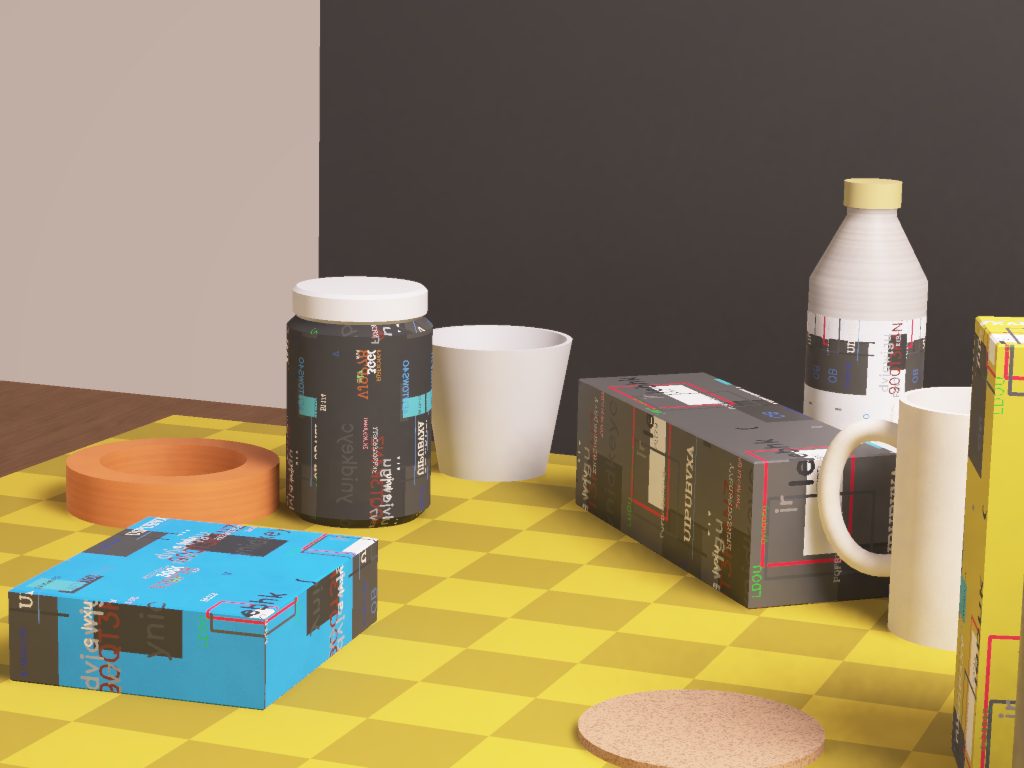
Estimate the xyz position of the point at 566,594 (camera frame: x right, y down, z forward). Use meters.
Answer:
(0.025, 0.096, 1.089)

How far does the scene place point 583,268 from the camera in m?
1.60

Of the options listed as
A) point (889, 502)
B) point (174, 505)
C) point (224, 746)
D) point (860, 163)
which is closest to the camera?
point (224, 746)

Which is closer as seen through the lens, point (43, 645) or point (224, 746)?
point (224, 746)

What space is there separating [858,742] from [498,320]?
769mm

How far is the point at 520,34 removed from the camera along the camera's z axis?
1591 millimetres

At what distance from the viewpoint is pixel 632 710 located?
915mm

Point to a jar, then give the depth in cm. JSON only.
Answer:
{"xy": [358, 402], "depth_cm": 118.3}

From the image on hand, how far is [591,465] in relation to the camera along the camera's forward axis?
123.7cm

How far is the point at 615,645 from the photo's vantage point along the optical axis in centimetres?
101.2

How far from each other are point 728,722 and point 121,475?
41.5 cm

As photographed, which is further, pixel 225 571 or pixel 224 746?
pixel 225 571

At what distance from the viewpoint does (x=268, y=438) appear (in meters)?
1.41

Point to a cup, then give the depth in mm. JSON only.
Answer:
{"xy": [496, 399], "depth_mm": 1292}

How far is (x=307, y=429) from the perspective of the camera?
3.918 ft

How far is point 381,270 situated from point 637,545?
1.725 ft

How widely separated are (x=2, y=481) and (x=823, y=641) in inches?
19.25

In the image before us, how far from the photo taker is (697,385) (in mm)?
1235

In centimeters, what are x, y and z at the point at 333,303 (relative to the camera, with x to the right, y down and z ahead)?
(-8.8, -4.0, 117.8)
